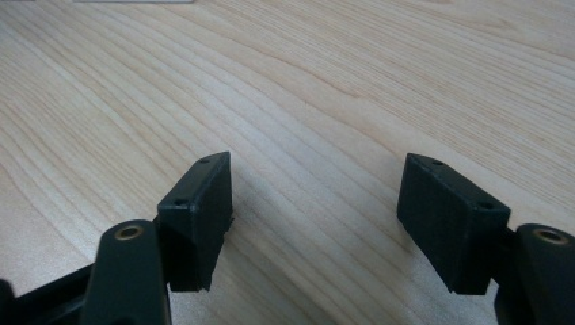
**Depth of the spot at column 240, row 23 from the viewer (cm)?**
15.9 centimetres.

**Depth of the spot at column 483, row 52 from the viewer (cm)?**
14.7 centimetres.

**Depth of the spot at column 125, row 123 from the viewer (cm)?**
12.6 centimetres.

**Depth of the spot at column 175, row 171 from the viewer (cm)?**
11.5 centimetres.

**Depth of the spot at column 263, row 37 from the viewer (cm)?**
15.3 centimetres.

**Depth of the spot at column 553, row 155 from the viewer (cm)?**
11.7 centimetres.

